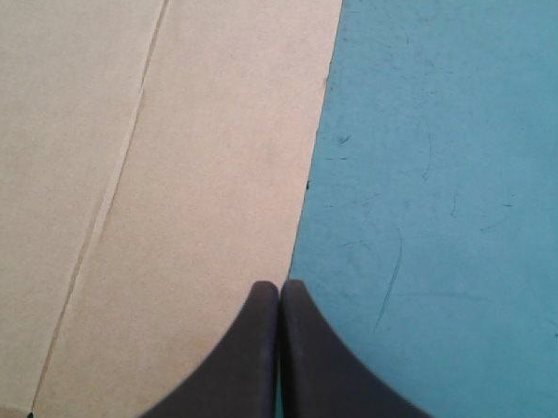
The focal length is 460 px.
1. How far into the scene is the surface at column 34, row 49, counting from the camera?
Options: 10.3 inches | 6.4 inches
10.3 inches
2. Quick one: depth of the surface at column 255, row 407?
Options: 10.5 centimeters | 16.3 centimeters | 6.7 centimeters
6.7 centimeters
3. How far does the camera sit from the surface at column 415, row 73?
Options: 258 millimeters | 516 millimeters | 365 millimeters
258 millimeters
